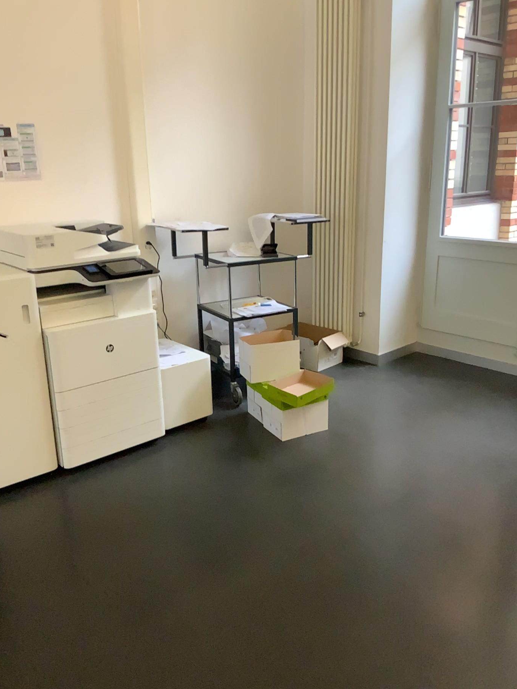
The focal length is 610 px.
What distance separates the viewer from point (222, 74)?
4.03 metres

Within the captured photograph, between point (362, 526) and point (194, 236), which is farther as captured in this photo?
point (194, 236)

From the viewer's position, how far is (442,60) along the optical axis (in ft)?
13.5

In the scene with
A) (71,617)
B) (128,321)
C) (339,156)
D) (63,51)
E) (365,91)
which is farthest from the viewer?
(339,156)

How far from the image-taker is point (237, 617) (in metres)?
2.04

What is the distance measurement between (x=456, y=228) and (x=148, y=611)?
11.6 feet

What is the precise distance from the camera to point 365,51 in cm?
402

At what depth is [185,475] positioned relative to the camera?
296cm

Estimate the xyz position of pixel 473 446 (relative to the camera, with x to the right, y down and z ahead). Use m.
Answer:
(1.13, 0.54, 3.19)

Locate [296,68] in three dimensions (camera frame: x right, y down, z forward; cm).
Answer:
(28, -204, 444)

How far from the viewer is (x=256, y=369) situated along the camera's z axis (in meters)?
3.45

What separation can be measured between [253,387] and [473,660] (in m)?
1.90

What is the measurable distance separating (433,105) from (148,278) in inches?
99.9

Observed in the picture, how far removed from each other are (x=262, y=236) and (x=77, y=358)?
5.35 ft

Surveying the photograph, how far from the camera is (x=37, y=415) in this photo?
290 centimetres

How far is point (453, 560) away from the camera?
230 cm

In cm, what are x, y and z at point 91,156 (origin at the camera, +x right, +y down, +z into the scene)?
(-98, -111, 355)

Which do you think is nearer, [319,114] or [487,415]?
[487,415]

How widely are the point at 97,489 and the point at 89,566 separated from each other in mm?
575

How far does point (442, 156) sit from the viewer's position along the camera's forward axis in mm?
4331

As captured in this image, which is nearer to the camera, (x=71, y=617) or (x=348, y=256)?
(x=71, y=617)

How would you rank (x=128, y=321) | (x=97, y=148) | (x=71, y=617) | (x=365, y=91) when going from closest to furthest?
(x=71, y=617) → (x=128, y=321) → (x=97, y=148) → (x=365, y=91)

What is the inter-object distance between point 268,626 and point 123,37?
124 inches
